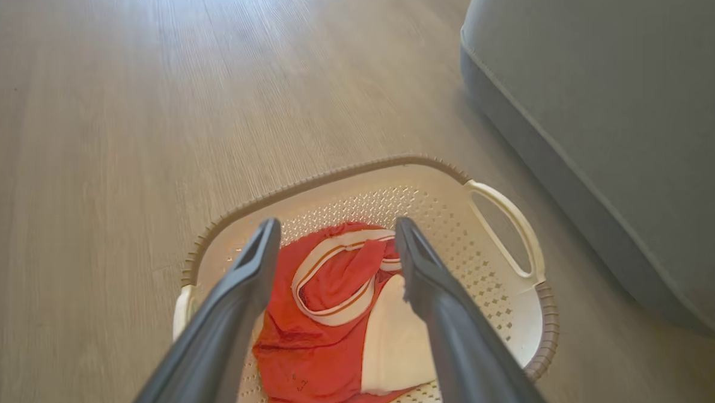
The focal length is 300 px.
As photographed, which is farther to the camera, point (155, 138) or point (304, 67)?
point (304, 67)

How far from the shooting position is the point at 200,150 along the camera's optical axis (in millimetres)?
492

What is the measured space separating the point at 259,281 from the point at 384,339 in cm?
30.7

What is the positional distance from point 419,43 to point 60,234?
0.795 meters

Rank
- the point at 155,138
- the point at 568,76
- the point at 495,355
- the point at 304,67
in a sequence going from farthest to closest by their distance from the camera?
the point at 304,67
the point at 155,138
the point at 568,76
the point at 495,355

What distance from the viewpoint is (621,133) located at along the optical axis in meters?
0.327

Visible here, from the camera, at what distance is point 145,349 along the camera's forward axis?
350 millimetres

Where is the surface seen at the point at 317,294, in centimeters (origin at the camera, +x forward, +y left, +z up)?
(35.9, 4.9, -11.2)

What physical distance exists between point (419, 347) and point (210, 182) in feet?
1.263

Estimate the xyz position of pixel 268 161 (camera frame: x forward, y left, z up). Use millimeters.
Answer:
(496, 151, 68)

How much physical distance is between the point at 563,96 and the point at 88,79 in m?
0.839

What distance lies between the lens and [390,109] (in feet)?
1.924

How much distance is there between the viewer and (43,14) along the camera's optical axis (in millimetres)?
646

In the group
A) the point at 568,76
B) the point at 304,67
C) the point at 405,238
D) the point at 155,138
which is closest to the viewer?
the point at 405,238

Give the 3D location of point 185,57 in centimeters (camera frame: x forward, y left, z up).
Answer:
(60.3, 36.9, 31.0)

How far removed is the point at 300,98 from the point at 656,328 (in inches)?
27.36

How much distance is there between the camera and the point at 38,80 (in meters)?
0.541

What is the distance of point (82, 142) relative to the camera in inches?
18.93

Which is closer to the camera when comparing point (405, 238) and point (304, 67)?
point (405, 238)

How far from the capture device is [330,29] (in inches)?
27.48

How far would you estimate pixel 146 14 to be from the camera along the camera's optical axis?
66.9cm

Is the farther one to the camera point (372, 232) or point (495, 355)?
point (372, 232)

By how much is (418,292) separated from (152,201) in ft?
1.610
